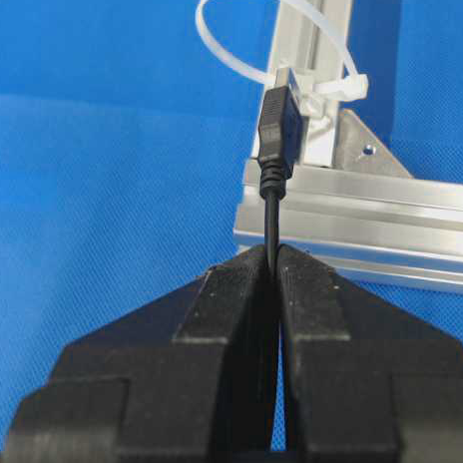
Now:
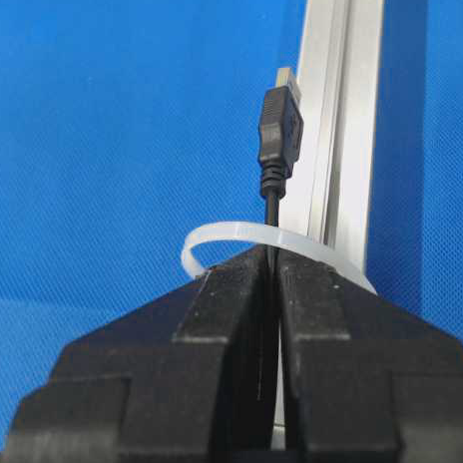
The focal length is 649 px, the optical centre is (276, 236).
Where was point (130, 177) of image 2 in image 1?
[159, 16]
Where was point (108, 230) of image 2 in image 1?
[142, 54]
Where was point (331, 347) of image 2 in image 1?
on the gripper
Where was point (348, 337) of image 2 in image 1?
on the gripper
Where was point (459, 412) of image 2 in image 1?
on the gripper
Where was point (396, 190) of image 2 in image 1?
[377, 26]
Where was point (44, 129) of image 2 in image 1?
out of view
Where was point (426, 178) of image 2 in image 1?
[403, 17]
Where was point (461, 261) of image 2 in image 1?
[428, 77]
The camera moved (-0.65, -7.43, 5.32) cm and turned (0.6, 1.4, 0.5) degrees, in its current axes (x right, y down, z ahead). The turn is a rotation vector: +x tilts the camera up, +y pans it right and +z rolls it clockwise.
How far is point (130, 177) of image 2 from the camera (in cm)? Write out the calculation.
Same point in image 1: (159, 16)
Lens distortion: small
Corrected for the turn = (159, 16) rotated by (-0.6, -1.4, -0.5) degrees = (141, 24)
Disparity in y = 24 - 177 = -153 px
Pixels from centre = 24 - 236 = -212 px
Depth = (focal length · move down - pixels from centre · move ahead) / disparity = (649 · (-7.43) - (-212) · 5.32) / (-153) = (-4822.07 - (-1127.84)) / (-153) = -3694.23 / (-153) = 24.1 cm
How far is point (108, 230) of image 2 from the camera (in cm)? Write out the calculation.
Same point in image 1: (142, 54)
Lens distortion: small
Corrected for the turn = (142, 54) rotated by (-0.6, -1.4, -0.5) degrees = (124, 62)
Disparity in y = 62 - 230 = -168 px
Pixels from centre = 62 - 236 = -174 px
Depth = (focal length · move down - pixels from centre · move ahead) / disparity = (649 · (-7.43) - (-174) · 5.32) / (-168) = (-4822.07 - (-925.68)) / (-168) = -3896.39 / (-168) = 23.2 cm
